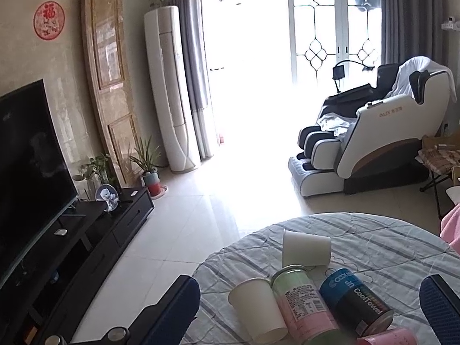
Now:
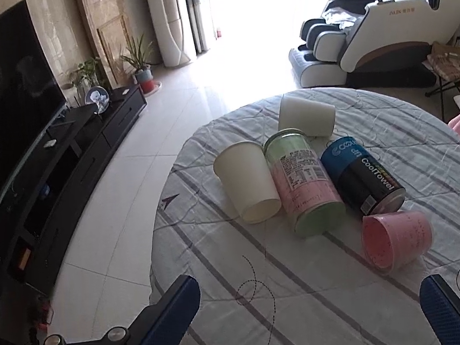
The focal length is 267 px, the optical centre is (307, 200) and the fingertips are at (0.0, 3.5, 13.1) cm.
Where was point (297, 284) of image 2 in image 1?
out of view
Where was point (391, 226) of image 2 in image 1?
out of view
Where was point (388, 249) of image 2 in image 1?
out of view
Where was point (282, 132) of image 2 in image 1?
[286, 268]
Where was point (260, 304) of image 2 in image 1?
out of view
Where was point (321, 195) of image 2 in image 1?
[321, 325]
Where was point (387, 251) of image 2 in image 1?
out of view
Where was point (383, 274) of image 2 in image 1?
out of view
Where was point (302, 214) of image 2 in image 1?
[306, 340]
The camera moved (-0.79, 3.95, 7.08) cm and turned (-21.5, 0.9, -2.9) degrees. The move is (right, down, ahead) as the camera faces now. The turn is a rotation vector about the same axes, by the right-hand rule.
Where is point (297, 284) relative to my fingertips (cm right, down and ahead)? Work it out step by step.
Same point in image 1: out of view, so can't triangulate
Depth ≈ 29.2 cm
Right of the camera ≈ -1.2 cm
Down from the camera ≈ 9.6 cm
Offset = (right, down, depth) - fingertips = (-1.2, 9.6, 29.2) - (0.0, 3.5, 13.1) = (-1.2, 6.1, 16.1) cm
Between the fingers? no
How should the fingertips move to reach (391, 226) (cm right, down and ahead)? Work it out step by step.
Same point in image 1: out of view, so can't triangulate
Depth ≈ 26.8 cm
Right of the camera ≈ 8.7 cm
Down from the camera ≈ 2.7 cm
Offset = (right, down, depth) - fingertips = (8.7, 2.7, 26.8) - (0.0, 3.5, 13.1) = (8.7, -0.8, 13.7) cm
Between the fingers? no
